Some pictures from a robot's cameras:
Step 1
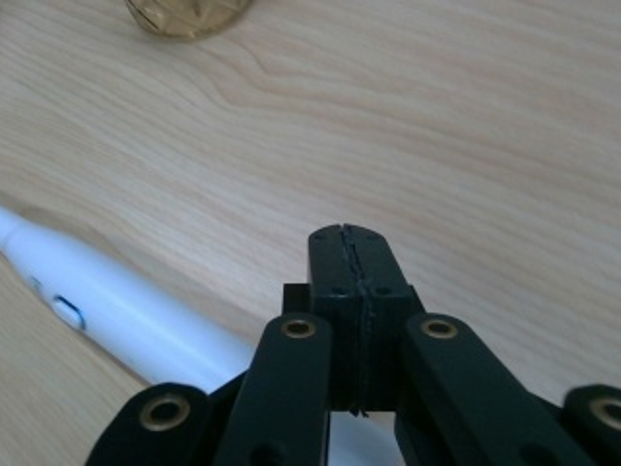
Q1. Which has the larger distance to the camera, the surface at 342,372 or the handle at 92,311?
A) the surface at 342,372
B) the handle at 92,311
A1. B) the handle at 92,311

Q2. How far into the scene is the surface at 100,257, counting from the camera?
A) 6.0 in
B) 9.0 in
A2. A) 6.0 in

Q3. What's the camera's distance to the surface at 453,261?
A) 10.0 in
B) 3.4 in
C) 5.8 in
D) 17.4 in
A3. C) 5.8 in

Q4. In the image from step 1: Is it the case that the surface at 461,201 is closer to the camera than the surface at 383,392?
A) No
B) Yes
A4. A) No

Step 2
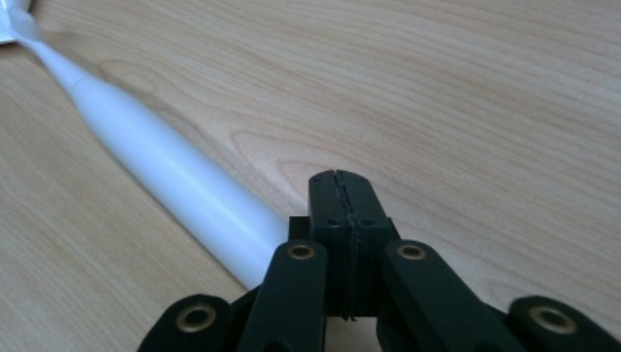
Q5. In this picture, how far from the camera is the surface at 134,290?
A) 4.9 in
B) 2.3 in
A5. A) 4.9 in

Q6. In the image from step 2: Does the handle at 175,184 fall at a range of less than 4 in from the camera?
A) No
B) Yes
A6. A) No

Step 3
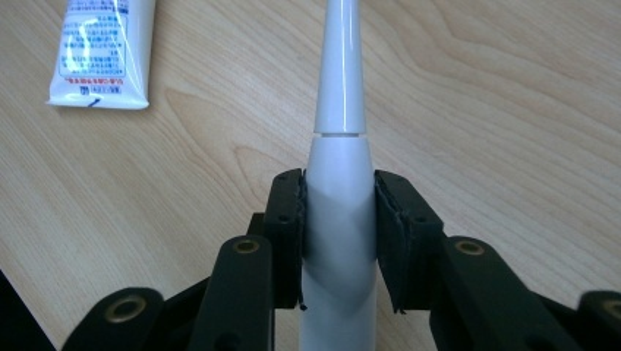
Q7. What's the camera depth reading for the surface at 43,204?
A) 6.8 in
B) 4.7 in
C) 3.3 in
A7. A) 6.8 in

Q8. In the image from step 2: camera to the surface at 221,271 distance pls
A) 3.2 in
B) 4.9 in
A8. B) 4.9 in

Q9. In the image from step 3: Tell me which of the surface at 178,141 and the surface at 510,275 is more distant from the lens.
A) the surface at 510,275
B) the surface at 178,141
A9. B) the surface at 178,141

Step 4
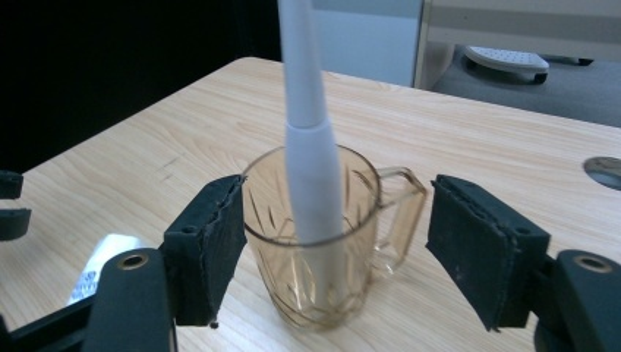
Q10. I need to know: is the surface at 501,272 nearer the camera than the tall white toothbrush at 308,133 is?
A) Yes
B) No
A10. A) Yes

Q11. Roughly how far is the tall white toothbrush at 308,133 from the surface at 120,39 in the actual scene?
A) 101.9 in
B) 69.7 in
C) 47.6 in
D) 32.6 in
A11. C) 47.6 in

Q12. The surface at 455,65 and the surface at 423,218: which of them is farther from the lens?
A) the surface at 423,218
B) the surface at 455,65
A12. B) the surface at 455,65

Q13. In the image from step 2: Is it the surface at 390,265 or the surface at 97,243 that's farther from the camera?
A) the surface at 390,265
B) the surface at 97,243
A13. B) the surface at 97,243

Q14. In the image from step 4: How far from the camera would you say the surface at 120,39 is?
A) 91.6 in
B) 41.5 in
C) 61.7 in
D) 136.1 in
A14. B) 41.5 in

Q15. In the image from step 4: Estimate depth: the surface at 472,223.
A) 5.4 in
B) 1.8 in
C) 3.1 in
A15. C) 3.1 in

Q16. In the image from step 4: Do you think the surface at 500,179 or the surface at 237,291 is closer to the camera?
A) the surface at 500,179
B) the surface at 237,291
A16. B) the surface at 237,291

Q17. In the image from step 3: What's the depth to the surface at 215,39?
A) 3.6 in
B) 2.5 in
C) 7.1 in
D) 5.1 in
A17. C) 7.1 in

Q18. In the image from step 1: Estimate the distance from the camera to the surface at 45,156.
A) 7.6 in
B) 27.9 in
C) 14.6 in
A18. A) 7.6 in

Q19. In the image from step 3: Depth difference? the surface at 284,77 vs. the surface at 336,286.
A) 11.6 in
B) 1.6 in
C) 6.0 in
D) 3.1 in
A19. D) 3.1 in

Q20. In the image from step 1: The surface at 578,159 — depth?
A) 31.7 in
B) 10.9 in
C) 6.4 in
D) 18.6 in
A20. C) 6.4 in

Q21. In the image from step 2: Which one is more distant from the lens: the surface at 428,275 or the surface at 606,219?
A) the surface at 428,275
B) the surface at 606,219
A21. B) the surface at 606,219

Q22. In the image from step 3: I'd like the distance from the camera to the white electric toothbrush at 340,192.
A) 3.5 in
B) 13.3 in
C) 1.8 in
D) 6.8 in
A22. A) 3.5 in

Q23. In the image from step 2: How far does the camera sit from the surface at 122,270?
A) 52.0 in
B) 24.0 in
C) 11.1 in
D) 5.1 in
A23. D) 5.1 in

